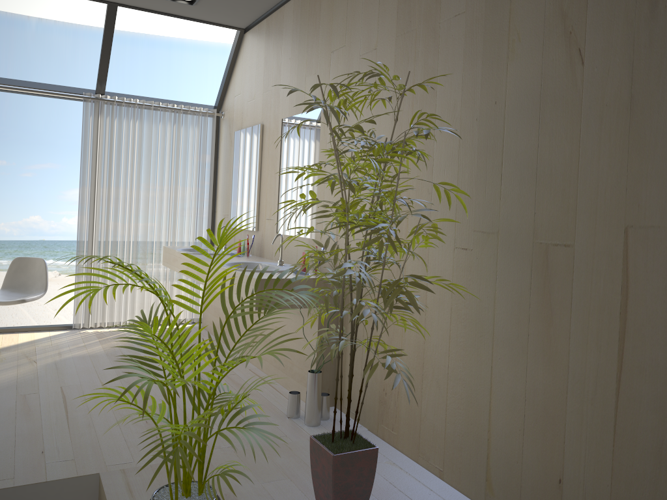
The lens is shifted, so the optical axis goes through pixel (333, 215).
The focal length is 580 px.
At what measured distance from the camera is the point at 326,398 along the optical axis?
3219 millimetres

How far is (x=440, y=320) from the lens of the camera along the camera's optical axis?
2618 millimetres

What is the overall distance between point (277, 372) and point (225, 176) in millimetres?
2235

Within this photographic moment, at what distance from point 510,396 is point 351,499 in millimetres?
728

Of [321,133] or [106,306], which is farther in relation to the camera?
[106,306]

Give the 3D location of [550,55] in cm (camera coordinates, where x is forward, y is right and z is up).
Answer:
(213, 80, 59)

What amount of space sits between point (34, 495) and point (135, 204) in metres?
3.26

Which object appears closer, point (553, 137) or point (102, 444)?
point (553, 137)

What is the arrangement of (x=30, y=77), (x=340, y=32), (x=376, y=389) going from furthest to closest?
1. (x=30, y=77)
2. (x=340, y=32)
3. (x=376, y=389)

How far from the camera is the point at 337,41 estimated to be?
3.60m

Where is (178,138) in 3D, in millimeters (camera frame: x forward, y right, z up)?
(5438, -1459, 721)

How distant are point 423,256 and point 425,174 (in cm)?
39

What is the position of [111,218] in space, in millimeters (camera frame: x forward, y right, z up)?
(5195, -1998, -27)

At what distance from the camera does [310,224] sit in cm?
385

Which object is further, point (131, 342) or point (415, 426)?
point (415, 426)

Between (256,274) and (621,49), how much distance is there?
225 cm

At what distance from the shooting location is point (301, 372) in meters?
3.56

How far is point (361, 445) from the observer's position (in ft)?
7.27

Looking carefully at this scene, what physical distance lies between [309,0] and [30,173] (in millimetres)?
12383

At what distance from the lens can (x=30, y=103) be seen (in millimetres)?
13997

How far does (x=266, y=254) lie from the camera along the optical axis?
4.51 m

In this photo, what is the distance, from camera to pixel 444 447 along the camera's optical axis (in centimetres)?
256

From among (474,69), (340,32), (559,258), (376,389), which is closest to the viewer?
(559,258)
